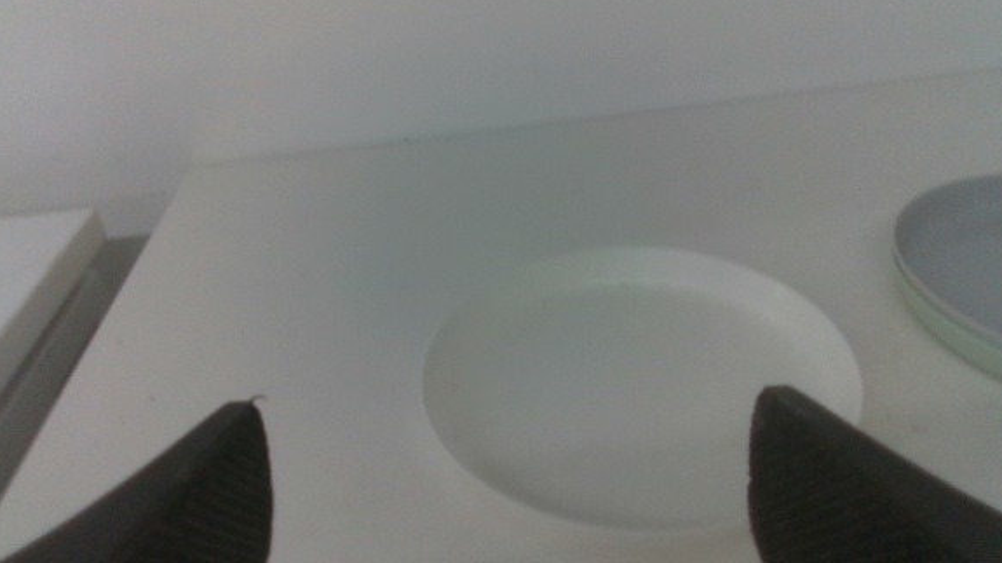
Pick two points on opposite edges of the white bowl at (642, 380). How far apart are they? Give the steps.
Real size ≈ 17.9 cm
Edge pixels: (422, 387), (861, 387)
Size in pixels = 861 - 422 = 439 px
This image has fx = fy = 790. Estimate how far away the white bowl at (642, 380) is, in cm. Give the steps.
Depth = focal length · real size / size in pixels = 790 · 17.9 / 439 = 32.2 cm
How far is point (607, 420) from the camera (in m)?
0.333
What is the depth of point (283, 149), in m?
0.613
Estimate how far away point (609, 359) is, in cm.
36.7
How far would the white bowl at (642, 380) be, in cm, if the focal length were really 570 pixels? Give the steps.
Depth = focal length · real size / size in pixels = 570 · 17.9 / 439 = 23.2 cm
